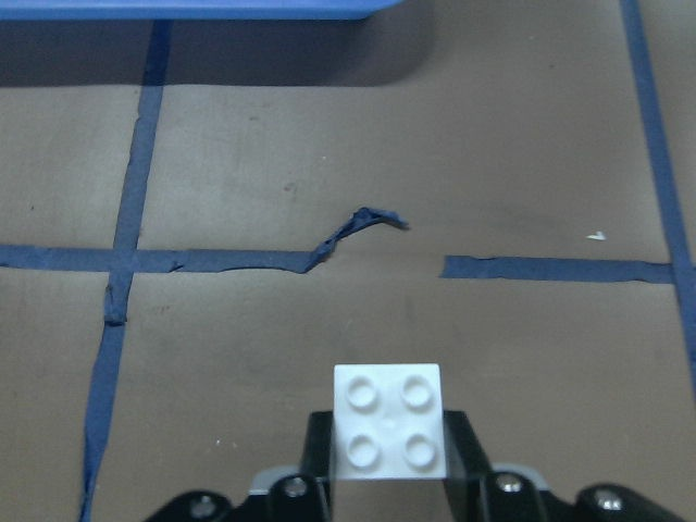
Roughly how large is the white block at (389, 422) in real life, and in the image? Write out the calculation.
Physical size ≈ 3.1 cm
Opposite edges: (389, 364), (389, 477)
Size in pixels = 477 - 364 = 113 px
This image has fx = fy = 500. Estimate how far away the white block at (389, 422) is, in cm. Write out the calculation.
Depth = focal length * physical size / size in pixels = 500 * 3.1 / 113 = 13.7 cm
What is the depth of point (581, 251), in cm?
22.2
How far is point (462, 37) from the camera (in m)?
0.256
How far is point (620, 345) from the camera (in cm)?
20.9
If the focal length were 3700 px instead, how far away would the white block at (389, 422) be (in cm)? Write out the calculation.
Depth = focal length * physical size / size in pixels = 3700 * 3.1 / 113 = 101.5 cm
